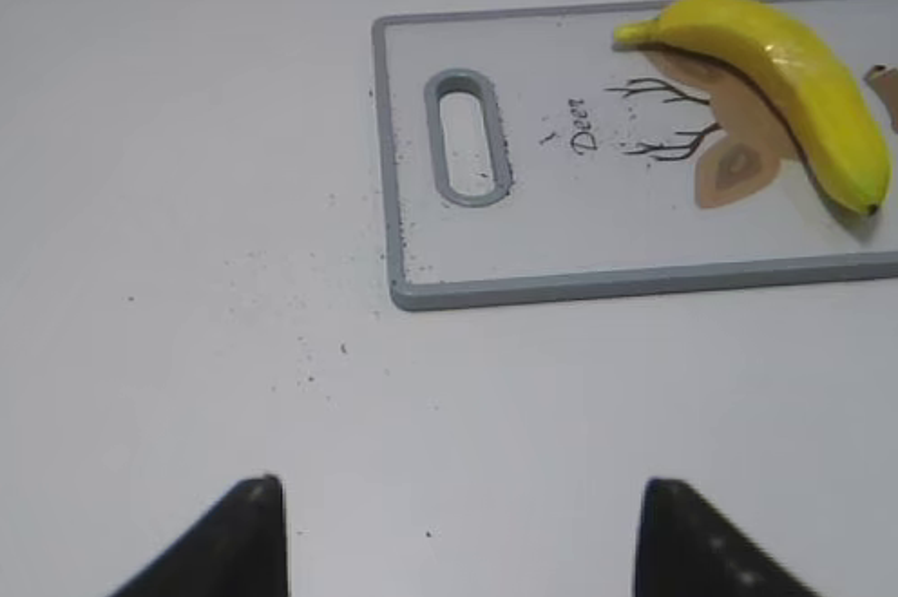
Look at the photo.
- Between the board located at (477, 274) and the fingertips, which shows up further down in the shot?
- The fingertips
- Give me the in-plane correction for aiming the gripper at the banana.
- Right 17 cm, up 2 cm
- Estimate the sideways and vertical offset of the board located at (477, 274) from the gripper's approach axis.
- Right 1 cm, down 6 cm
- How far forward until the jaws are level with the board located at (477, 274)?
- About 30 cm
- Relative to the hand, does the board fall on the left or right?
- Right
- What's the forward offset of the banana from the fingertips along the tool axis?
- About 37 cm
